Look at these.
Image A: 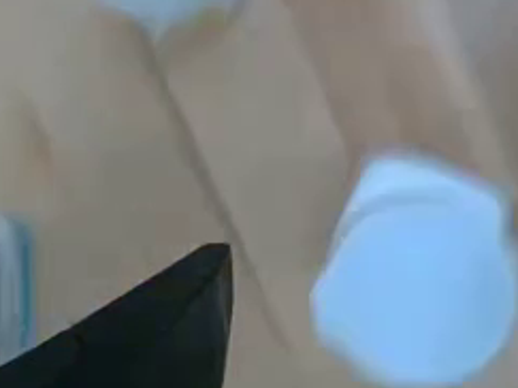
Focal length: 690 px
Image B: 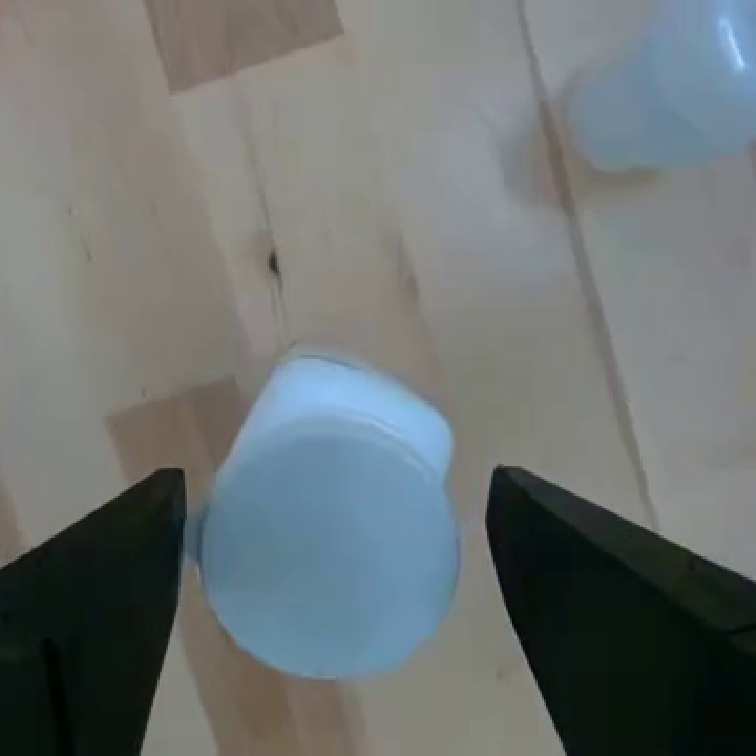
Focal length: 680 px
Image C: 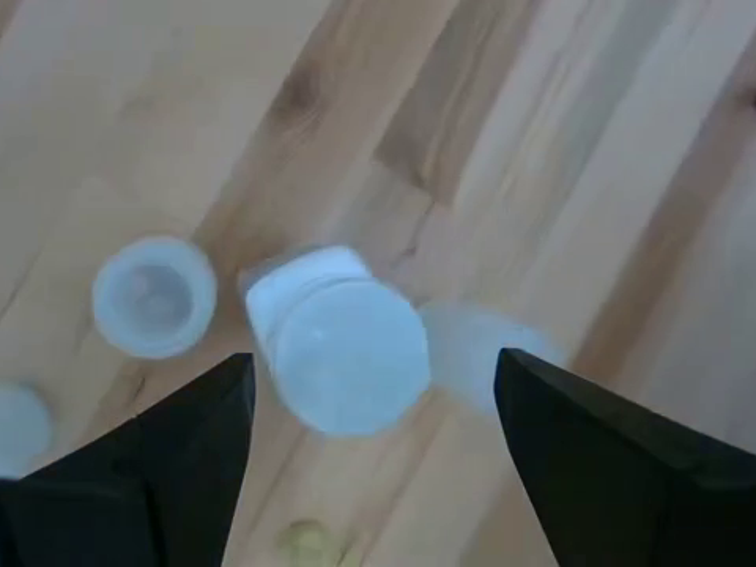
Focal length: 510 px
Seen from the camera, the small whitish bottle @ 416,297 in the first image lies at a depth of 5.4 in.
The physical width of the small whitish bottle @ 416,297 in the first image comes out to 1.6 in.
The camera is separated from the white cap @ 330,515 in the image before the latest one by 3.9 in.
